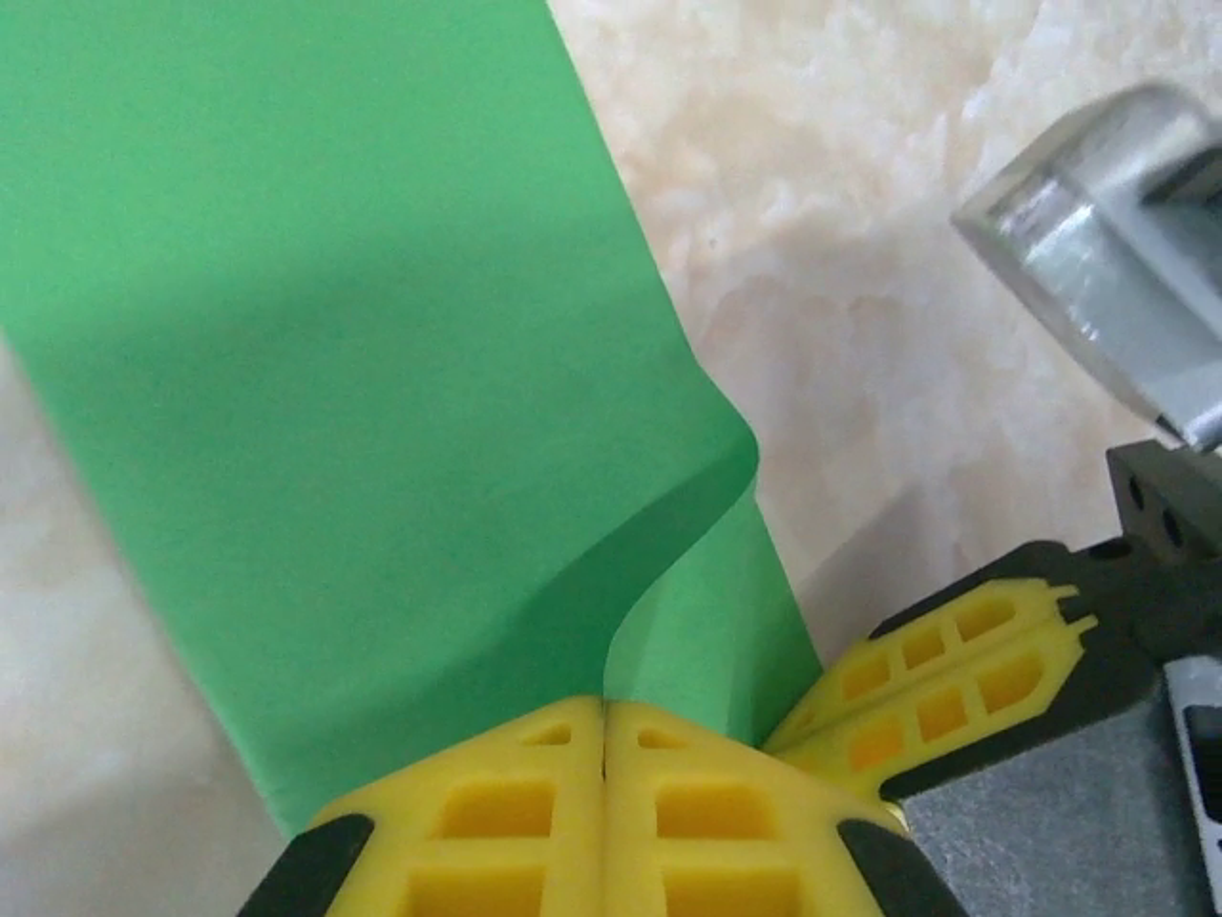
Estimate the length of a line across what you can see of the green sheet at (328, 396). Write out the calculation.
Real size ≈ 9.7 cm
Endpoints: (100, 506), (645, 246)
Apparent size = √((645 - 100)² + (506 - 246)²) = 604 px
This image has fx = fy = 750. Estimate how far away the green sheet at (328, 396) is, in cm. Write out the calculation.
Distance from the camera = focal length · real size / apparent size = 750 · 9.7 / 604 = 12.0 cm
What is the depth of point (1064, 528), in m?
0.209
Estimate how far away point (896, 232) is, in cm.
18.2
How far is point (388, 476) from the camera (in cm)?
11.1
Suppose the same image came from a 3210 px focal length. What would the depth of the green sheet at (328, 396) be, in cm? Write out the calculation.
Distance from the camera = focal length · real size / apparent size = 3210 · 9.7 / 604 = 51.6 cm
